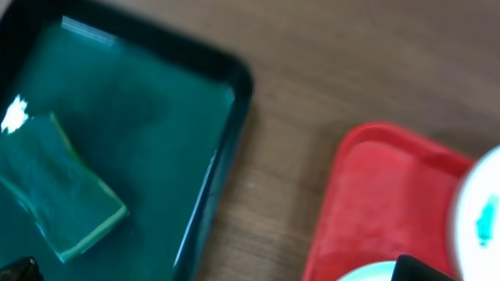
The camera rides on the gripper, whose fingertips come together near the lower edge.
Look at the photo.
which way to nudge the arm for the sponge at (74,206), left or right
left

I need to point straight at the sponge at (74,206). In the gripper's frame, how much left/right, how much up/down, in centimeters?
left by 9.3 and down by 5.9

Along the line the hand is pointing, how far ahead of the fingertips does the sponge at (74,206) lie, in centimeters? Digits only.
11.8

